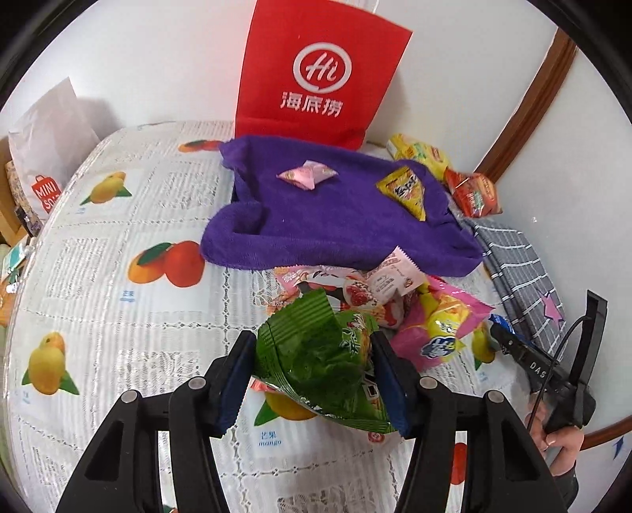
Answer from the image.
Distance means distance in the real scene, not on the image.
Straight-line distance, the spot at pixel <268, 290> to the spot at pixel <464, 416>: 18.8 cm.
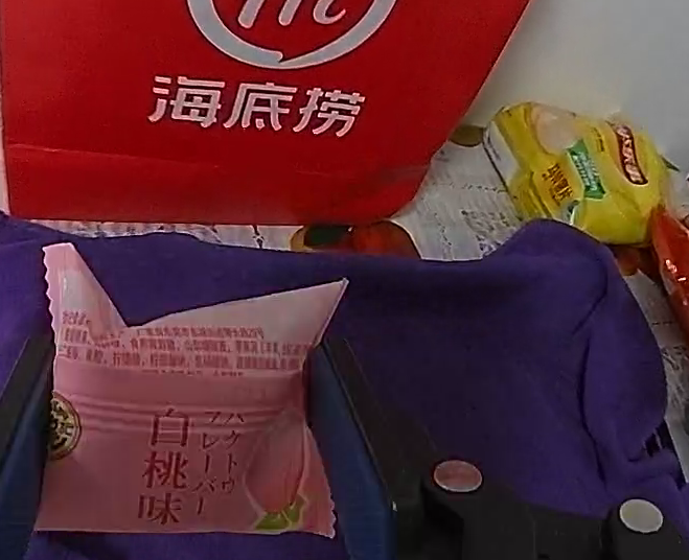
Straight-line distance, the spot at pixel <77, 425> to the spot at pixel <104, 341>: 1.5 cm.
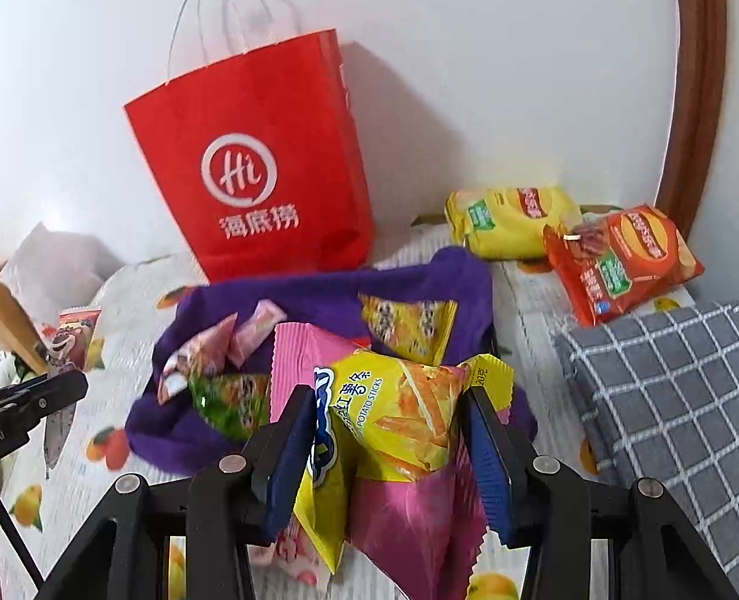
Straight-line distance, the spot at pixel <395, 375> to the spot at pixel <381, 102>: 39.6 cm.
